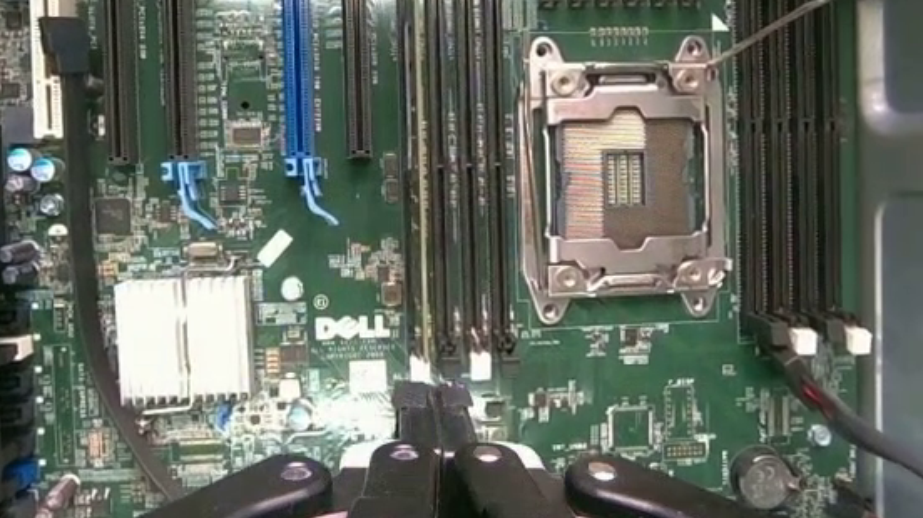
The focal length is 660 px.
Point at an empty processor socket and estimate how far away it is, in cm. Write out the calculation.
Location: (622, 177)
Edge pixels: (616, 63), (627, 294)
Size in the image = √((627 - 616)² + (294 - 63)²) = 231 px
Real size ≈ 8.3 cm
Distance = focal length × real size / size in the image = 660 × 8.3 / 231 = 23.7 cm
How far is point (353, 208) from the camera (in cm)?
23.4
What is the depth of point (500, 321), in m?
0.23
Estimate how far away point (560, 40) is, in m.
0.24
